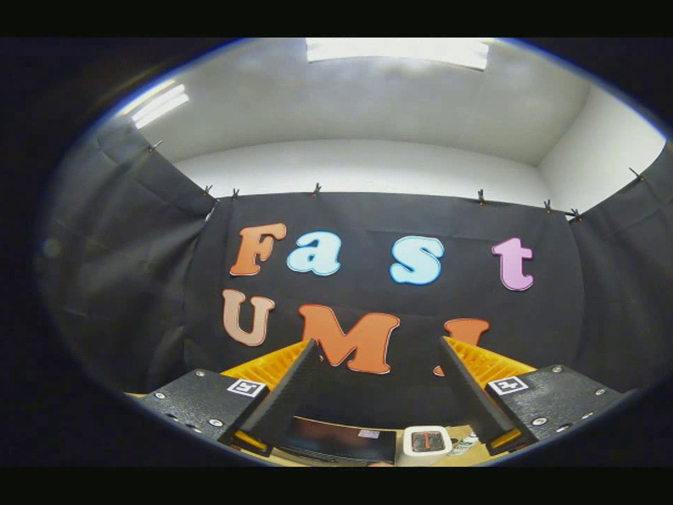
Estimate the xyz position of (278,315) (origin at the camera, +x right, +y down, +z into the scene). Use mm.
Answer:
(-228, 268, 830)

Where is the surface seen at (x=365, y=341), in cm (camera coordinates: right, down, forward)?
(8.8, 34.2, 71.0)

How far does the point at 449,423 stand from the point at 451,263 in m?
0.69

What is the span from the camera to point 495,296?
67.0cm

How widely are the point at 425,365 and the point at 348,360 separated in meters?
0.26

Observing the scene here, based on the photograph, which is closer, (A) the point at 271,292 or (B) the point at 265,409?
(B) the point at 265,409

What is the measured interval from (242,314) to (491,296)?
3.225ft

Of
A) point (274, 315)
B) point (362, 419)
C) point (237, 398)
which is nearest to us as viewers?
point (237, 398)

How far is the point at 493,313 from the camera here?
647mm

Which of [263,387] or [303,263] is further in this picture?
[303,263]

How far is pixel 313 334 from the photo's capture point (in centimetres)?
76.2

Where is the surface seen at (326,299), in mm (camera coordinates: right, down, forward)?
(-40, 192, 807)

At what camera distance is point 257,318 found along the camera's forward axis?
854 millimetres

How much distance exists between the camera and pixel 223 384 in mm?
75

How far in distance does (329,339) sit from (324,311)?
118 millimetres

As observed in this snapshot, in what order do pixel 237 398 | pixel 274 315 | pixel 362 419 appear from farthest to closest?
pixel 274 315 → pixel 362 419 → pixel 237 398

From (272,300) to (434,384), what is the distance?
691 millimetres

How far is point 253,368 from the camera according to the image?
10.1cm

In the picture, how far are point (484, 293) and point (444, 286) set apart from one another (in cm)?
16.1

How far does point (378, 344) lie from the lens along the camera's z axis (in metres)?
0.70

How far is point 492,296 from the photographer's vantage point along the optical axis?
0.67m

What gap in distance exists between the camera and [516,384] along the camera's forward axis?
0.05 meters
